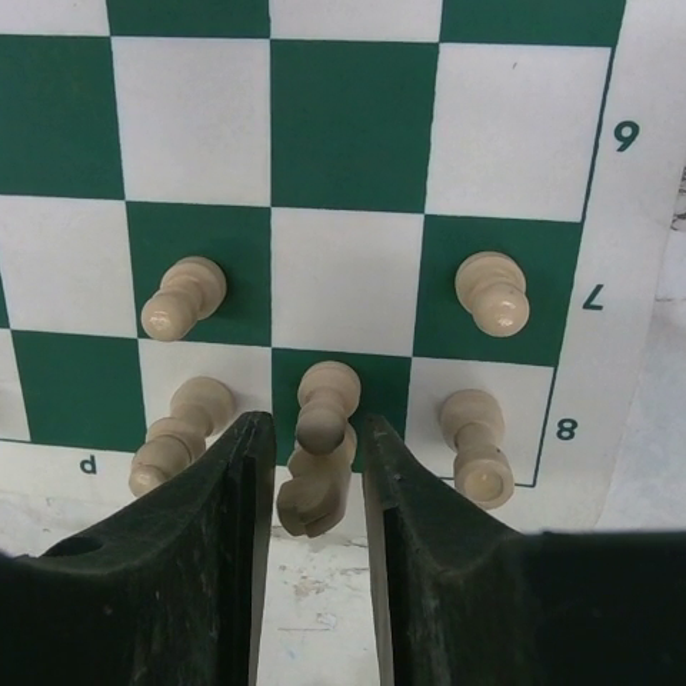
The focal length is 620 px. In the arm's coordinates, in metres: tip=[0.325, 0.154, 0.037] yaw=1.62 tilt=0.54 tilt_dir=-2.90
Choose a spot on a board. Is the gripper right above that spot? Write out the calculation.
Board: at (20, 149)
Spot straight below the gripper: (316, 425)
Error right in the picture ≈ -0.075 m
Error up in the picture ≈ 0.063 m
Picture right, in the arm's axes = (cos(yaw), sin(yaw)) = (cos(1.62), sin(1.62)) = (-0.049, 0.999)
Picture up, in the arm's axes = (-sin(yaw), cos(yaw)) = (-0.999, -0.049)
Move = error right · picture right + error up · picture up = -0.075 · (-0.049, 0.999) + 0.063 · (-0.999, -0.049) = (-0.059, -0.078) m
New position = tip + move = (0.325, 0.154) + (-0.059, -0.078) = (0.266, 0.076) m
Length of the move = √((-0.059)² + (-0.078)²) = 0.098 m
Lined up (within 0.02 m)? 0.098 ≥ 0.02, so no
